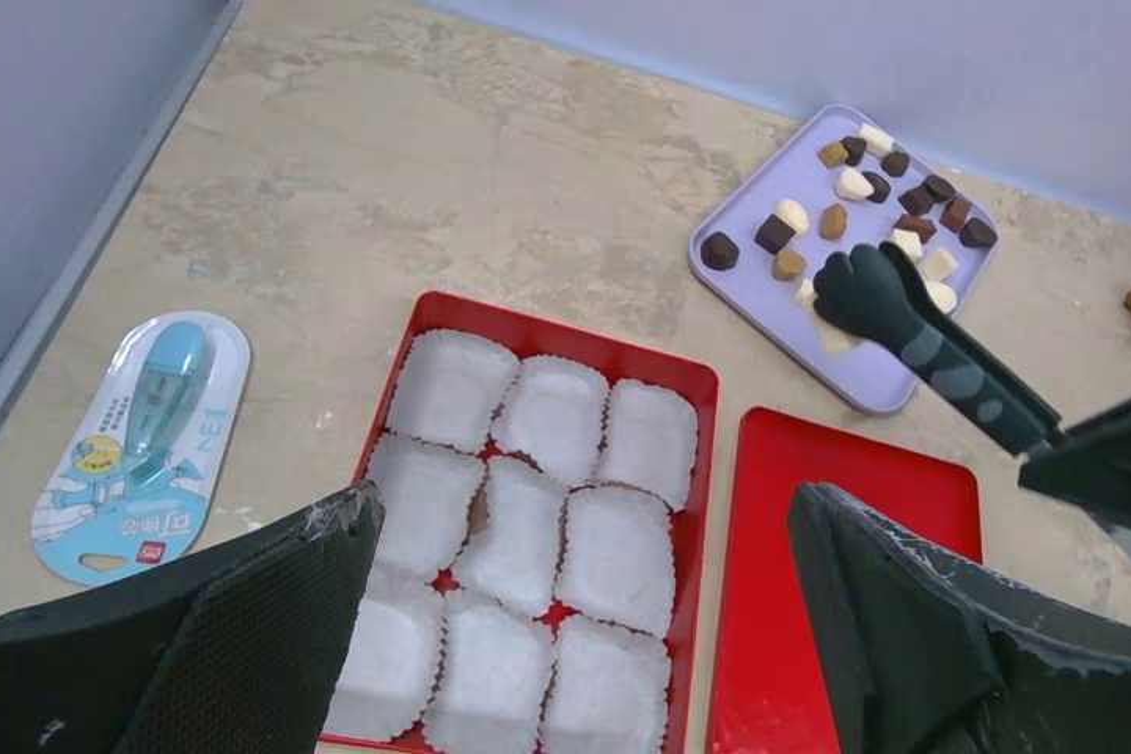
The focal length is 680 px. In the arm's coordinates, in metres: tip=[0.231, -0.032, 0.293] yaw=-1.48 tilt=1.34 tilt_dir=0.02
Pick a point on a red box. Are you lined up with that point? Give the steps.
Red box: pixel (525, 333)
Spot straight below the gripper: (493, 649)
Offset right in the image ≈ 0.001 m
Offset up in the image ≈ 0.193 m
Image right, in the arm's axes = (cos(yaw), sin(yaw)) = (cos(-1.48), sin(-1.48)) = (0.091, -0.996)
Image up, in the arm's axes = (-sin(yaw), cos(yaw)) = (0.996, 0.091)
Move = offset right × image right + offset up × image up = 0.001 × (0.091, -0.996) + 0.193 × (0.996, 0.091) = (0.192, 0.017) m
Goal = tip + move = (0.231, -0.032) + (0.192, 0.017) = (0.423, -0.015) m
Length of the move = √(0.192² + 0.017²) = 0.193 m
Lined up (within 0.02 m)? 0.193 ≥ 0.02, so no
